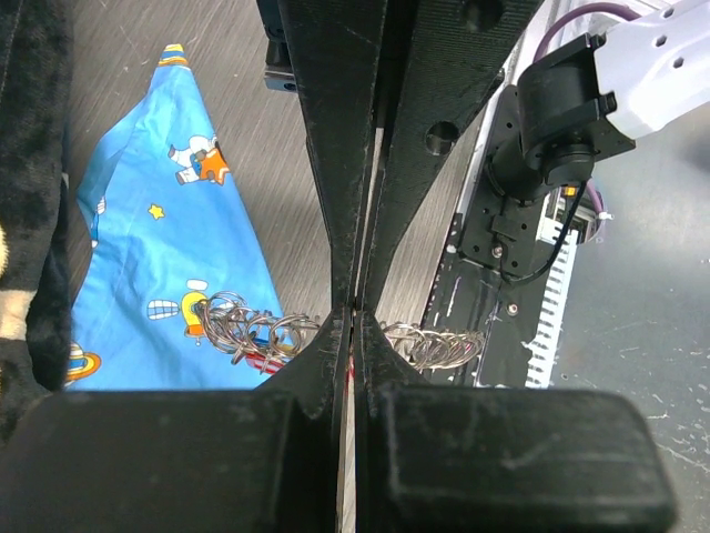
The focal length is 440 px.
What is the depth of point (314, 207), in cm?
39.6
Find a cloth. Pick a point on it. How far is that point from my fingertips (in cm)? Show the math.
Where the fingertips would meet: at (348, 317), depth ≈ 14.9 cm
Cloth: at (173, 239), depth ≈ 34.0 cm
Forward = object depth − fingertip depth = 34.0 − 14.9 = 19.1 cm
Right of the fingertips ≈ -14.0 cm
Down from the fingertips ≈ -4.0 cm
Total distance = √(forward² + right² + down²) = √(19.1² + (-14.0)² + (-4.0)²) = 24.0 cm
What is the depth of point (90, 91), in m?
0.383
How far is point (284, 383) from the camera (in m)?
0.083
